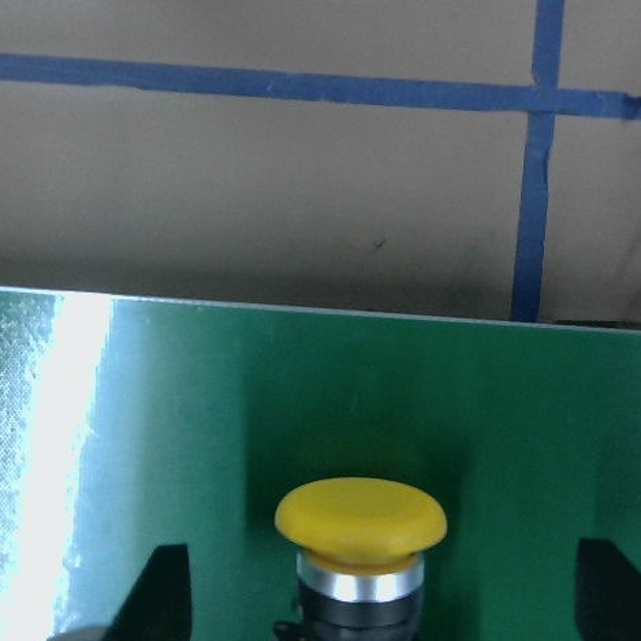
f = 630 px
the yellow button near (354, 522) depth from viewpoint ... 5.6 inches
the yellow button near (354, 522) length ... 1.6 inches
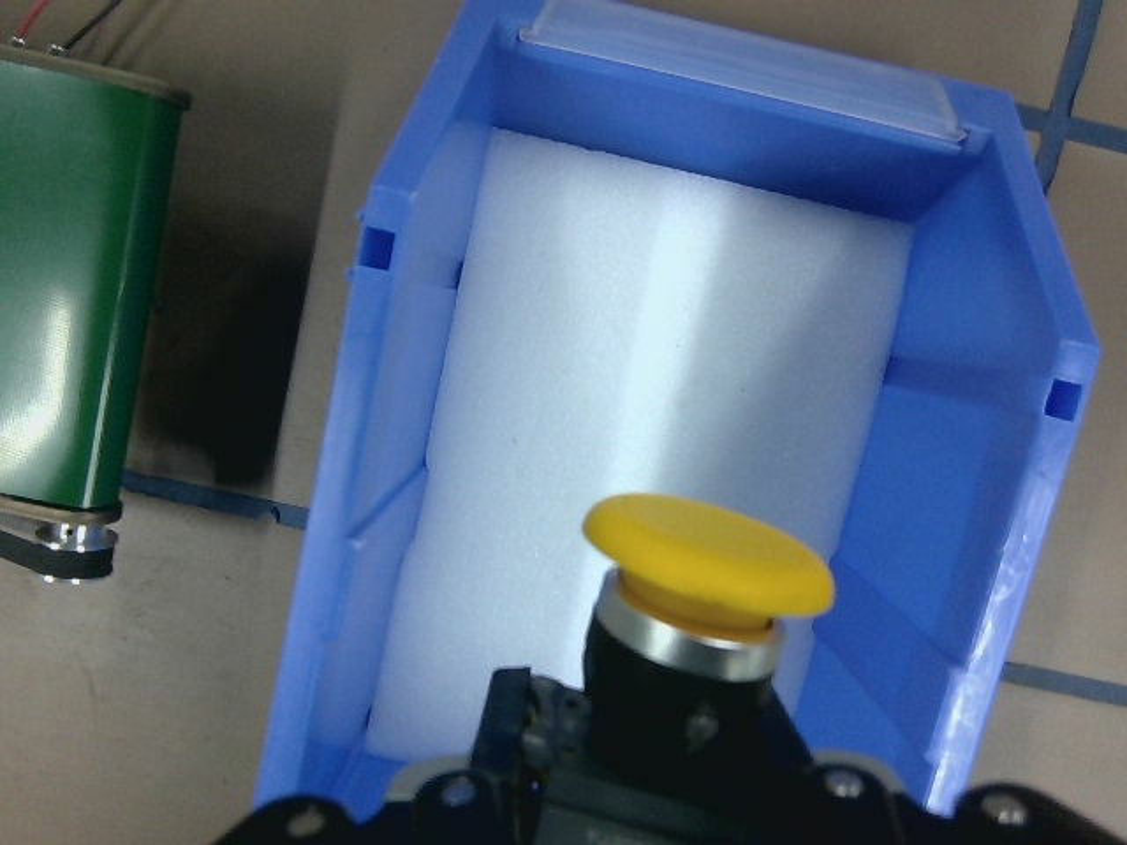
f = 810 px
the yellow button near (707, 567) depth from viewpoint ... 5.2 inches
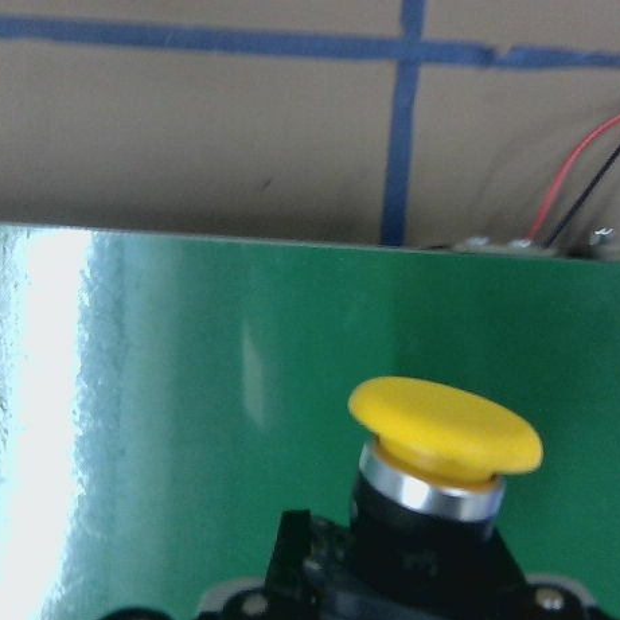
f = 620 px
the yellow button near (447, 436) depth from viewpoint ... 5.1 inches
